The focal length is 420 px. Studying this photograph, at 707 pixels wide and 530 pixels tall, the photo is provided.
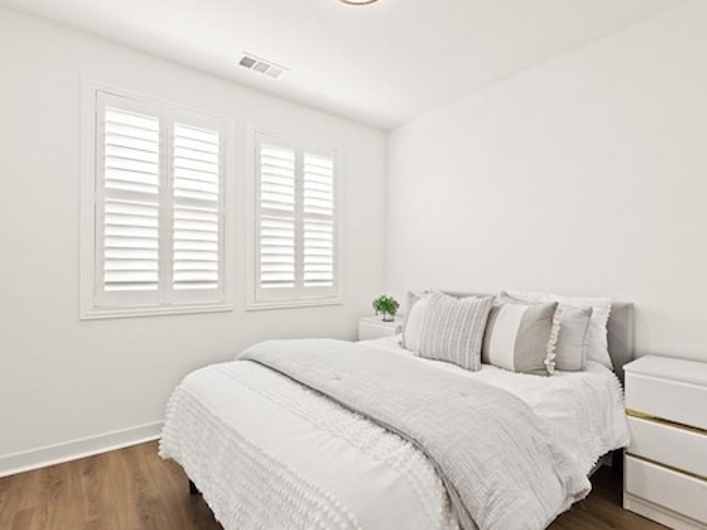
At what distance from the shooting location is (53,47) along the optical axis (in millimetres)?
2664

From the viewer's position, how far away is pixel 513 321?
2.27 metres

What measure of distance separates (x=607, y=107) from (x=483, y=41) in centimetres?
89

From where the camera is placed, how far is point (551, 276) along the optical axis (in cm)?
282

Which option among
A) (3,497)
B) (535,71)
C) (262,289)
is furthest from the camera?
(262,289)

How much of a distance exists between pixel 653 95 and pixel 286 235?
277 cm

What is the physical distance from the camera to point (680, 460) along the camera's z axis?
5.91ft

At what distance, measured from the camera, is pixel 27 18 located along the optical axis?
2.59 metres

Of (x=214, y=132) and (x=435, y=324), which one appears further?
(x=214, y=132)

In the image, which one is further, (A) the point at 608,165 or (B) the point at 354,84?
(B) the point at 354,84

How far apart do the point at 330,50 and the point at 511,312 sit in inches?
81.7

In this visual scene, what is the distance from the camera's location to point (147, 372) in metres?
2.99

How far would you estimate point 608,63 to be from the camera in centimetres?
252

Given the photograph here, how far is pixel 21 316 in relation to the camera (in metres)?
2.57

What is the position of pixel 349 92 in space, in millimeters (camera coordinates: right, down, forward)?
(-22, -1434, 3454)

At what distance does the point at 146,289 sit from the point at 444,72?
2.65m

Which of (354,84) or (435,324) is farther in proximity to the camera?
(354,84)

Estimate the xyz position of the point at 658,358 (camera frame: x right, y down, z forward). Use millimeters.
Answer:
(1682, 515, 2193)

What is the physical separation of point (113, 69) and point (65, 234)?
44.8 inches

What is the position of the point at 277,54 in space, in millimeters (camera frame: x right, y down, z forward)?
(-513, -1453, 2907)

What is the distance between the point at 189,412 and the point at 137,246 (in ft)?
4.57

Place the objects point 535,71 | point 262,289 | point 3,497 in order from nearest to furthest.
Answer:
point 3,497 → point 535,71 → point 262,289

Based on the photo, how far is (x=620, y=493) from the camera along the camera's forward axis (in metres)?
2.12
